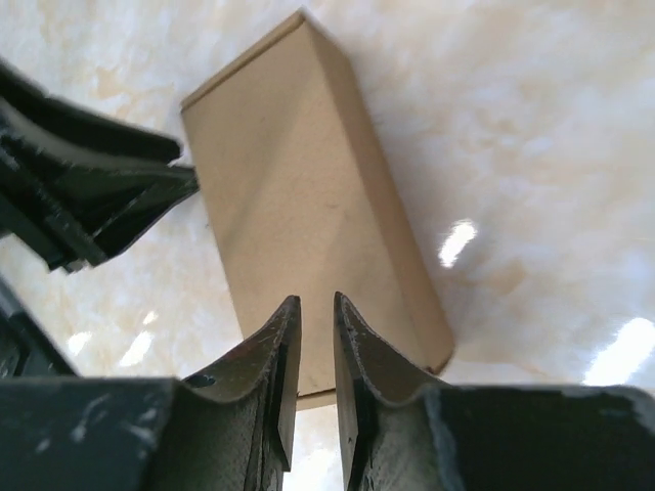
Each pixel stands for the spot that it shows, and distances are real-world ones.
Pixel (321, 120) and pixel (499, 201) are 3.8 inches apart.
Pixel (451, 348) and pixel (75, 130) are 9.6 inches apart.
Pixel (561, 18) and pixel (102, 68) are 13.7 inches apart.
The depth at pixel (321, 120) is 7.4 inches.
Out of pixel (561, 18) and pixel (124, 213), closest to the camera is pixel (561, 18).
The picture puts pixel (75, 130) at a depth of 9.1 inches.
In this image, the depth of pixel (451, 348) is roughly 8.2 inches.
